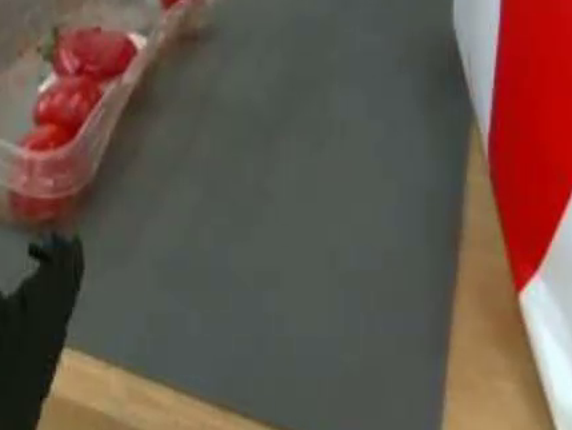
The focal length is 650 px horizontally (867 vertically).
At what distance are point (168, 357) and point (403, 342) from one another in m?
0.086

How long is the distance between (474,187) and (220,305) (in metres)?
0.145

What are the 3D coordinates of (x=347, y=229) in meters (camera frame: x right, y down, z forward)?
(0.027, 0.005, 0.281)

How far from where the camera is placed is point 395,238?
0.282 m

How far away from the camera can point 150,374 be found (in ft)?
0.704

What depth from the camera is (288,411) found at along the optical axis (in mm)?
212

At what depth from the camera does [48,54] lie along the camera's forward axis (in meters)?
0.317

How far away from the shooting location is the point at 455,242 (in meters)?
0.288

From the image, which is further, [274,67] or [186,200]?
[274,67]

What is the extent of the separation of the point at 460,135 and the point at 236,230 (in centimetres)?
14.4

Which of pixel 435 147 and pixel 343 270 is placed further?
pixel 435 147

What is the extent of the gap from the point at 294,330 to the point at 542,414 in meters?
0.091

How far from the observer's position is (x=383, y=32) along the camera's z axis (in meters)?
0.420

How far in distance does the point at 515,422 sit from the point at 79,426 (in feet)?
0.485

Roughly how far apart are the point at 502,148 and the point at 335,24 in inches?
7.97

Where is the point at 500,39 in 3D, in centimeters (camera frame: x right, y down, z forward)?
(7.5, -4.6, 22.7)

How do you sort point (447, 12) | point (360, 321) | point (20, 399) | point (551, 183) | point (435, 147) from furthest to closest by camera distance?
point (447, 12) > point (435, 147) > point (360, 321) > point (551, 183) > point (20, 399)

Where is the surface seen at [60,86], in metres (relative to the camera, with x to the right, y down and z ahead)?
(-0.093, -0.040, 0.272)

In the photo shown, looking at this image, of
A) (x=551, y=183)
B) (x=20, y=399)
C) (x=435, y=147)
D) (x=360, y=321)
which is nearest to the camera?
(x=20, y=399)

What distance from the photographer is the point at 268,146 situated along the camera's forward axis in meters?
0.314

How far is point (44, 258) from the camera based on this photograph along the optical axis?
11.6cm

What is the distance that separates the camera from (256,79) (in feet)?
1.158
